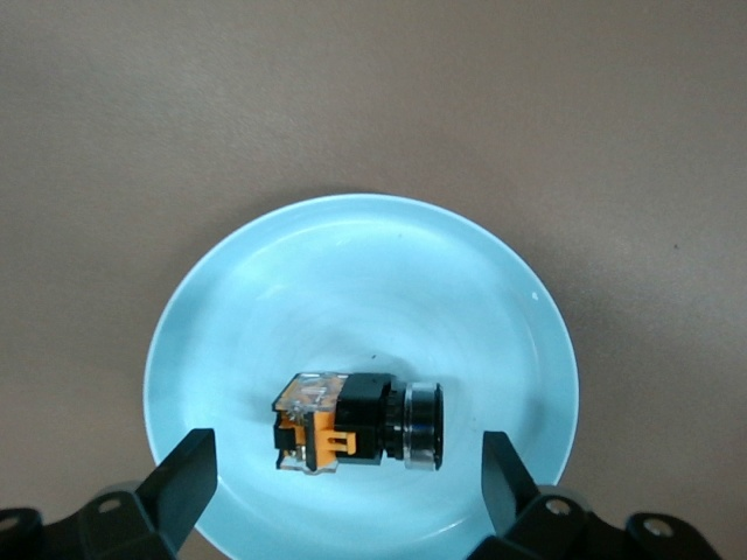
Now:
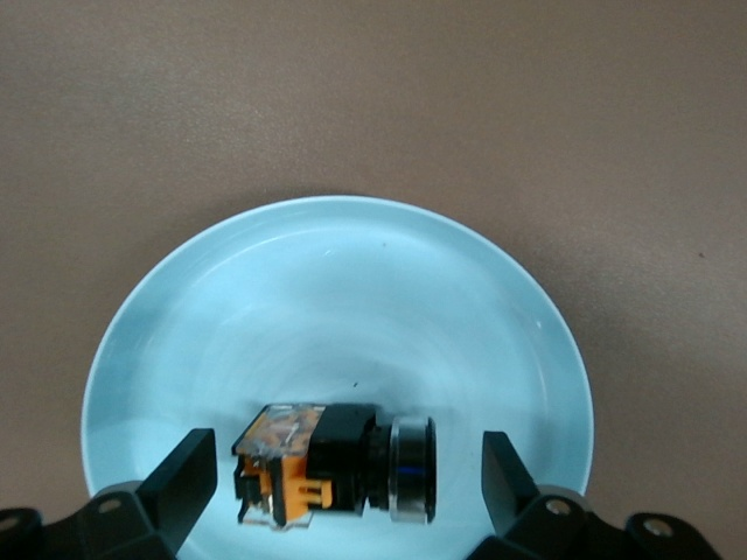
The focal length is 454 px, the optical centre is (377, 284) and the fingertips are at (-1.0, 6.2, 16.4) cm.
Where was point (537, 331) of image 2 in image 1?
[532, 310]
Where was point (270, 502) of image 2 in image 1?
[303, 451]
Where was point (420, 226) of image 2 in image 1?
[431, 220]
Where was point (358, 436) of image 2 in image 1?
[377, 396]
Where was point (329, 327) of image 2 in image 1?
[352, 306]
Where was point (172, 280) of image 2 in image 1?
[220, 265]
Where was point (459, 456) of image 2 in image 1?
[463, 421]
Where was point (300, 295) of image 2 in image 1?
[328, 278]
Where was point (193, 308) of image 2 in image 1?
[236, 290]
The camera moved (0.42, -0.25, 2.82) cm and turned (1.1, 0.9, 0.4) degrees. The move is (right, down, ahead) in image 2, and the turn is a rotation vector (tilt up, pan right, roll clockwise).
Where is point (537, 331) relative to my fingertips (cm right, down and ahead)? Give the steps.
In image 1: (532, 310)
Lens distortion: small
With the camera's turn undone = (532, 310) rotated by (-1.1, -0.9, -0.4) degrees = (524, 318)
Parallax in x = 524 - 537 = -13 px
Pixels from centre = 524 - 377 = 147 px
Depth = (focal length * move right - pixels from centre * move ahead) / parallax = (454 * 0.42 - 147 * 2.82) / (-13) = (190.68 - 414.54) / (-13) = -223.86 / (-13) = 17.2 cm
Right of the camera = (x - centre x) * depth / focal length = (537 - 377) * 17.2 / 454 = 6.1 cm
Down from the camera = (y - centre y) * depth / focal length = (331 - 284) * 17.2 / 454 = 1.8 cm
From the fingertips = (right, down, depth) - fingertips = (6.1, 1.8, 17.2) - (-1.0, 6.2, 16.4) = (7.1, -4.4, 0.8) cm
Between the fingers? no
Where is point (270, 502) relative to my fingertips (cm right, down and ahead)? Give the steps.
In image 1: (303, 451)
Lens distortion: small
With the camera's turn undone = (303, 451) rotated by (-1.1, -0.9, -0.4) degrees = (296, 462)
Parallax in y = 462 - 502 = -40 px
Pixels from centre = 462 - 284 = 178 px
Depth = (focal length * move down - pixels from centre * move ahead) / parallax = (454 * (-0.25) - 178 * 2.82) / (-40) = (-113.5 - 501.96) / (-40) = -615.46 / (-40) = 15.4 cm
Right of the camera = (x - centre x) * depth / focal length = (270 - 377) * 15.4 / 454 = -3.6 cm
Down from the camera = (y - centre y) * depth / focal length = (502 - 284) * 15.4 / 454 = 7.4 cm
From the fingertips = (right, down, depth) - fingertips = (-3.6, 7.4, 15.4) - (-1.0, 6.2, 16.4) = (-2.6, 1.2, -1.0) cm
Between the fingers? maybe
